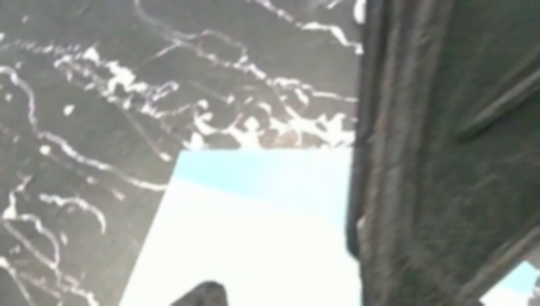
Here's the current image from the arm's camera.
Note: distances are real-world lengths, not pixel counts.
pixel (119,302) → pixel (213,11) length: 18.5 cm
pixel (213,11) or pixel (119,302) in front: pixel (119,302)
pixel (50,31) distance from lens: 40.5 cm
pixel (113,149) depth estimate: 38.1 cm
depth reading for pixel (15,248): 35.7 cm
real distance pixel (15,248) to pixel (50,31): 13.1 cm
